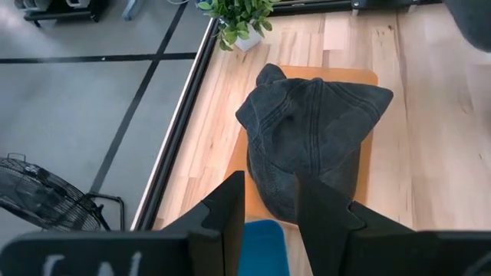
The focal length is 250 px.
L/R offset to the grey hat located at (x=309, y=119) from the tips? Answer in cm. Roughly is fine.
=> right 7 cm
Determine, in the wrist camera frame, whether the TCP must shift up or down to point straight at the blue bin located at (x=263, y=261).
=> down
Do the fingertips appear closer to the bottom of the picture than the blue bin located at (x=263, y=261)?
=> no
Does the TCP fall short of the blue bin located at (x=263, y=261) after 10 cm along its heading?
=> yes
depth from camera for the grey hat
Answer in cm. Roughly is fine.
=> 31 cm
